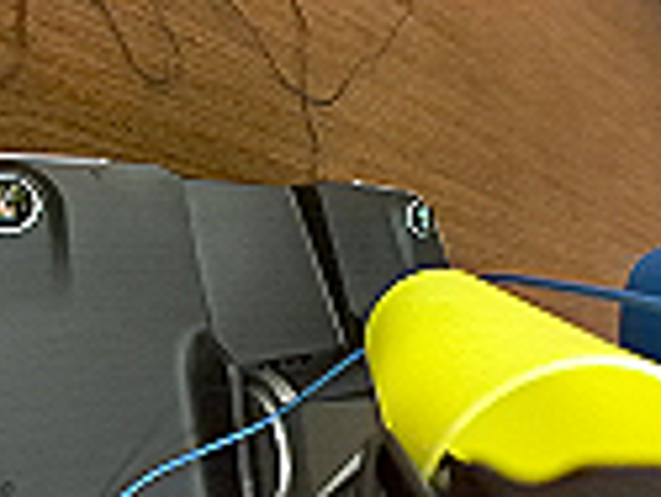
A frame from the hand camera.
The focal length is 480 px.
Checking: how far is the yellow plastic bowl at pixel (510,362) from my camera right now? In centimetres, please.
14.3
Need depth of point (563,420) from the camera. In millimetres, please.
170
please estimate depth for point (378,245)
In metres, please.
0.690
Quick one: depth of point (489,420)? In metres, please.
0.183
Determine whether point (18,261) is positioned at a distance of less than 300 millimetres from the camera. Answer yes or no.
No.
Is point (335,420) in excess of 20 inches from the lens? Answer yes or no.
No.
